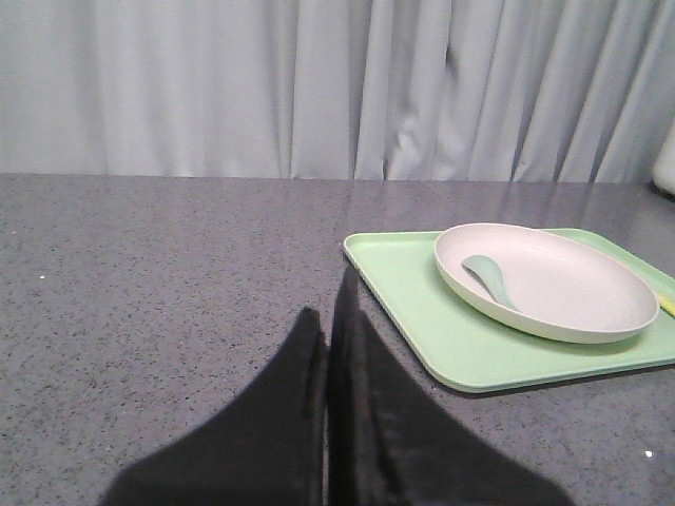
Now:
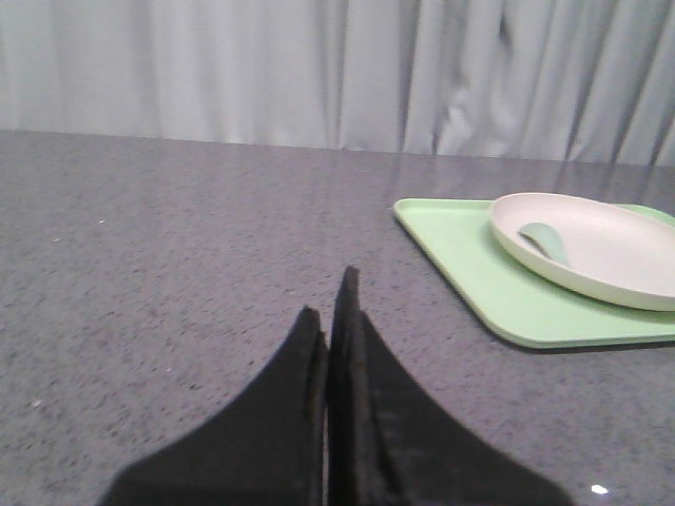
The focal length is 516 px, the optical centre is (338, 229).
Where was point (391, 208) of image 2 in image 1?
[341, 243]
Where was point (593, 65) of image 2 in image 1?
[533, 90]
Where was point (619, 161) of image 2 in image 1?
[561, 180]
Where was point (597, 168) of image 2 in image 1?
[540, 187]
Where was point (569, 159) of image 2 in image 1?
[513, 180]
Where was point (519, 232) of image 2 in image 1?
[462, 265]
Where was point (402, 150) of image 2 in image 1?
[353, 177]
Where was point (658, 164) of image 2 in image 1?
[598, 181]
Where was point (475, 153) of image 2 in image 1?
[424, 176]
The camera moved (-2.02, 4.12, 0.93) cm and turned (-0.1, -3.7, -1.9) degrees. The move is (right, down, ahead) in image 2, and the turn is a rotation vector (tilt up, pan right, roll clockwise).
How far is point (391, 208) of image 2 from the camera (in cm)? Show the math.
In image 1: (341, 243)
Lens distortion: small
With the camera's turn undone = (341, 243) rotated by (0.1, 3.7, 1.9) degrees = (374, 243)
Parallax in y = 243 - 208 = 35 px
Pixels from centre = 243 - 229 = 14 px
Depth = (focal length * move down - pixels from centre * move ahead) / parallax = (516 * 4.12 - 14 * 0.93) / 35 = (2125.92 - 13.02) / 35 = 2112.9 / 35 = 60.4 cm
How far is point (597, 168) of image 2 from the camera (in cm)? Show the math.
In image 1: (540, 187)
Lens distortion: small
With the camera's turn undone = (540, 187) rotated by (0.1, 3.7, 1.9) degrees = (581, 192)
Parallax in y = 192 - 168 = 24 px
Pixels from centre = 192 - 229 = -37 px
Depth = (focal length * move down - pixels from centre * move ahead) / parallax = (516 * 4.12 - (-37) * 0.93) / 24 = (2125.92 - (-34.41)) / 24 = 2160.33 / 24 = 90.0 cm
